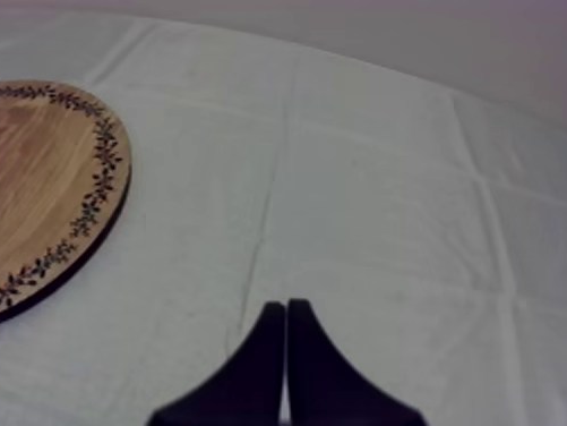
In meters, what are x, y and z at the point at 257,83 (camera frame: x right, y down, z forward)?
(-0.031, -0.153, 0.504)

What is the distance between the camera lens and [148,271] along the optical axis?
30.2 centimetres

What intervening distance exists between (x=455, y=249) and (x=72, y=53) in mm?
495

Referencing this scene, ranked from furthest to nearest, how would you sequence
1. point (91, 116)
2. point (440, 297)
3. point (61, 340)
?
1. point (91, 116)
2. point (440, 297)
3. point (61, 340)

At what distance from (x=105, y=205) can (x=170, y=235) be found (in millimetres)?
57

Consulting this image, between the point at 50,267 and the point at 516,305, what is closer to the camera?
the point at 50,267

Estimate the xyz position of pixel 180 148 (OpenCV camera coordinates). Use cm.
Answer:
(-9.6, -5.9, 39.9)

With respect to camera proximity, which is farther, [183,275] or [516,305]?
[516,305]

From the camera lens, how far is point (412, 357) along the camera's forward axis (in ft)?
0.971

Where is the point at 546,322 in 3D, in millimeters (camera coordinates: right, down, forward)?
(237, 99, 338)

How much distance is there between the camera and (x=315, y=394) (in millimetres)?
71

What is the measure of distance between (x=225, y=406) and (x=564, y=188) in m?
0.575

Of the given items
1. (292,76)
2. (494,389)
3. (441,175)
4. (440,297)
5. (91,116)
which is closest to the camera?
(494,389)

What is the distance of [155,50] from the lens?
52.2cm

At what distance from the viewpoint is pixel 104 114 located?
40.0 centimetres

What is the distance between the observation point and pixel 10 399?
0.707 feet

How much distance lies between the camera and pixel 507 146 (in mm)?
530

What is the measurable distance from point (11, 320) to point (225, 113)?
29.4cm

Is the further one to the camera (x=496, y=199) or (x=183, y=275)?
(x=496, y=199)

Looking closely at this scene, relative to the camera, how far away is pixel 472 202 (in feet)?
1.417

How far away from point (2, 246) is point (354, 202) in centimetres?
30.0

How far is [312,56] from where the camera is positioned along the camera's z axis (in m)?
0.579

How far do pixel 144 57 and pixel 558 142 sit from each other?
0.609 meters
